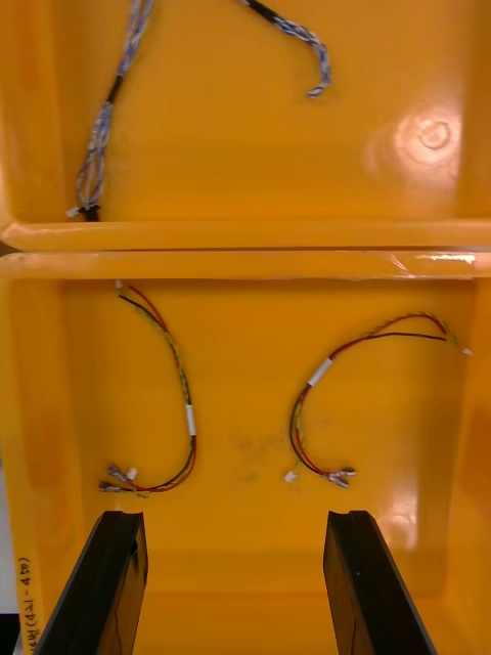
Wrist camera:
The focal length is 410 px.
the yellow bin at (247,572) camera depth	0.34 m
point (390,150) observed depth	0.28 m
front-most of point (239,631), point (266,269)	point (266,269)
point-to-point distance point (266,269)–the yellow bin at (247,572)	0.26 m
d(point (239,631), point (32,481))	0.20 m
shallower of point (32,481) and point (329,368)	point (32,481)
